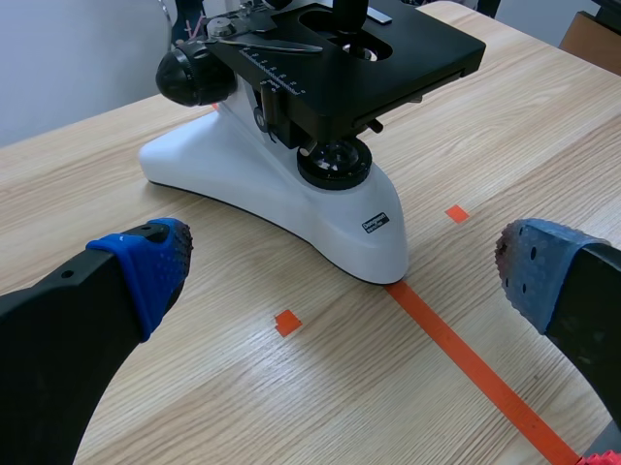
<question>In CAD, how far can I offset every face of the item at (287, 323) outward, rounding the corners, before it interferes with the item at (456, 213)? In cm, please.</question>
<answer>About 20 centimeters</answer>
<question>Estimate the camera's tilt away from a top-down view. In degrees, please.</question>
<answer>About 39°</answer>
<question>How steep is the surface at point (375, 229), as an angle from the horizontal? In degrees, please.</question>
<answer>About 22°</answer>
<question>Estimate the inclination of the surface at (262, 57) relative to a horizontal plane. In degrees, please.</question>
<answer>About 5°</answer>
